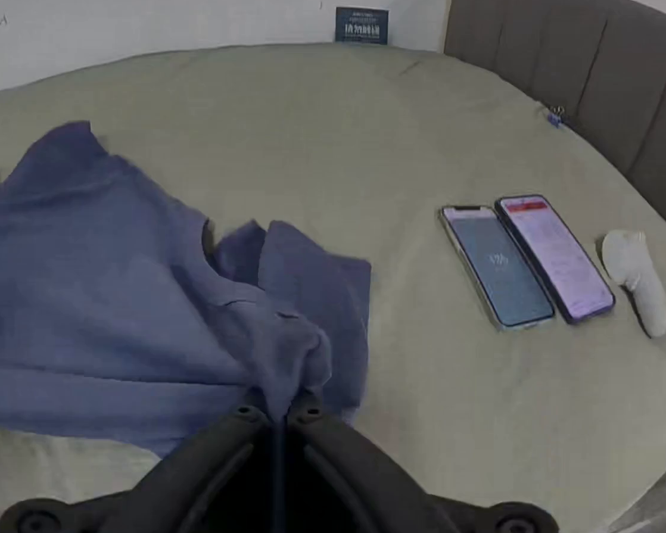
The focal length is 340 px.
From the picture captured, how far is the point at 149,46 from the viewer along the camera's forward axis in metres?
0.818

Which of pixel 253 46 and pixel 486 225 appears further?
pixel 253 46

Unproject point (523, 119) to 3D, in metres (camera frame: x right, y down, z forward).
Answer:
(0.342, -0.246, 0.500)

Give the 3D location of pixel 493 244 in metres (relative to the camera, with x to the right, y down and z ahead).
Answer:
(0.158, -0.019, 0.312)

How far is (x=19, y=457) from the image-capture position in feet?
0.445

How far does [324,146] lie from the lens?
40.1 cm

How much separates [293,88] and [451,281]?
17.88 inches

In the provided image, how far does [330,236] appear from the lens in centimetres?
30.0

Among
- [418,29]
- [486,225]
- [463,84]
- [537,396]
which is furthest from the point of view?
[418,29]

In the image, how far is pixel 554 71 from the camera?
0.501m

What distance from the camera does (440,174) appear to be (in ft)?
1.247

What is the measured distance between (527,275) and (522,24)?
0.643 meters

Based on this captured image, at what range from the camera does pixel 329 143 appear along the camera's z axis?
409mm

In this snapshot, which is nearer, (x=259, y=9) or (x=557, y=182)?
(x=557, y=182)

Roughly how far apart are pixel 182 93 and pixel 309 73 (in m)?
0.263

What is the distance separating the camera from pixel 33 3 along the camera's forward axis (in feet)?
1.852

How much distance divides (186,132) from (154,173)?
10.5 centimetres

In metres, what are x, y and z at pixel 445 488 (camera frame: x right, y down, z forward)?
(0.074, 0.136, 0.176)

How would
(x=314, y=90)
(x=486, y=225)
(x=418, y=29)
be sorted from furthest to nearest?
(x=418, y=29) → (x=314, y=90) → (x=486, y=225)

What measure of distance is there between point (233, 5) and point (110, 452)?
3.714 feet

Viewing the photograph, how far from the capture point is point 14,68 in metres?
0.692

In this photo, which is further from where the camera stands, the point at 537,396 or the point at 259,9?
the point at 259,9
